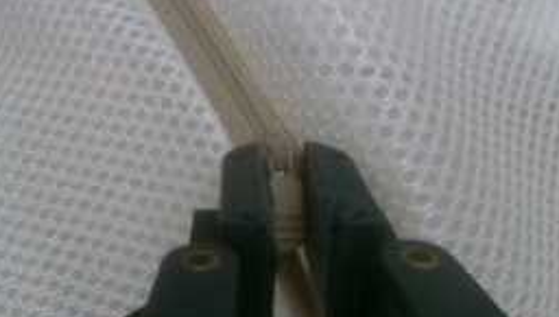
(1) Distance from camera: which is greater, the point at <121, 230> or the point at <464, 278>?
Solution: the point at <121, 230>
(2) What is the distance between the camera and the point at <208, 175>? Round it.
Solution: 0.10 m
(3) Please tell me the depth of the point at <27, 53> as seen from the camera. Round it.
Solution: 0.11 m
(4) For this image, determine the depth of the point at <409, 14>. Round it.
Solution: 0.11 m
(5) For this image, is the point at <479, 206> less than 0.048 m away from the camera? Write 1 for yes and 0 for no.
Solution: 0
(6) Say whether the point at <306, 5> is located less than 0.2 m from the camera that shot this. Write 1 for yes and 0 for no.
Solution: 1
